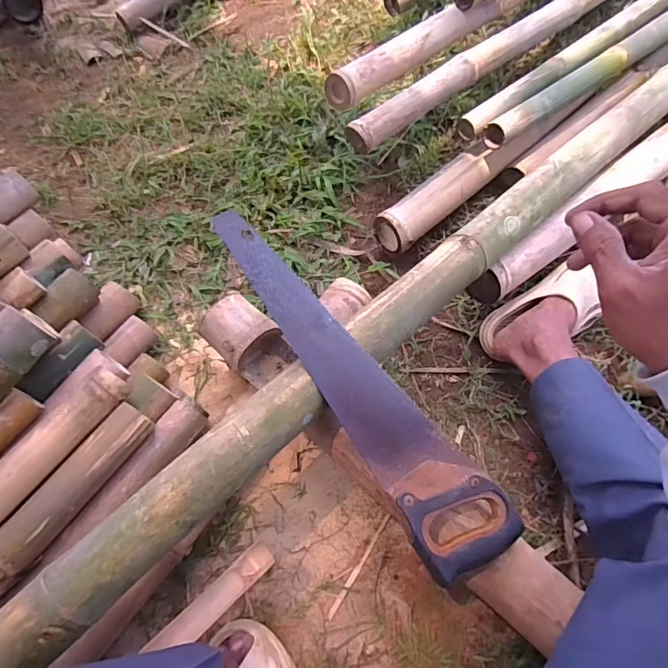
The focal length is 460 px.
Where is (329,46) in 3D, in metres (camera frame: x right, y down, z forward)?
(-0.011, -0.715, 1.148)

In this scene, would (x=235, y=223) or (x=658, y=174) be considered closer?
(x=235, y=223)

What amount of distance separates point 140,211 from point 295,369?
0.636 m

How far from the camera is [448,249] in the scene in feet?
2.146

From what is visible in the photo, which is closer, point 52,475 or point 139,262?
point 52,475

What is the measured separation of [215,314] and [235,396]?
16.7 centimetres

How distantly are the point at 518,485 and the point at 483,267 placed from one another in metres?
0.341

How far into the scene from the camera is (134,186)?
3.316ft

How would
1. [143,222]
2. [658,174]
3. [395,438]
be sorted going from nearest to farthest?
1. [395,438]
2. [658,174]
3. [143,222]

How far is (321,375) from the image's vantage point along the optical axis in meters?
0.550

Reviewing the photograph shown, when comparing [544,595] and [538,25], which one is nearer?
[544,595]

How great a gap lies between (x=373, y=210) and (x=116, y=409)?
2.100 ft

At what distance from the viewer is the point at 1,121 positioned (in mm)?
1085

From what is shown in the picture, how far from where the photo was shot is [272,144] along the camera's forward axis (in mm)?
1043

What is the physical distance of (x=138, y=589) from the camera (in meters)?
0.587

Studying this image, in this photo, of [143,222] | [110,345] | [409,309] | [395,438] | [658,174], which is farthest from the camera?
[143,222]

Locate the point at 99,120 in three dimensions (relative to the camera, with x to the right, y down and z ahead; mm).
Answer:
(-556, -507, 1094)

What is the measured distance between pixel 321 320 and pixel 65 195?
0.744m

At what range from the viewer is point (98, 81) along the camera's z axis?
3.857 ft

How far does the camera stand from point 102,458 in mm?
578

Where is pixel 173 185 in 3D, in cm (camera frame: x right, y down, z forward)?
(-35.5, -32.7, 101.9)

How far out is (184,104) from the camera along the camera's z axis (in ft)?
3.643

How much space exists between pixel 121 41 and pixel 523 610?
1.534m
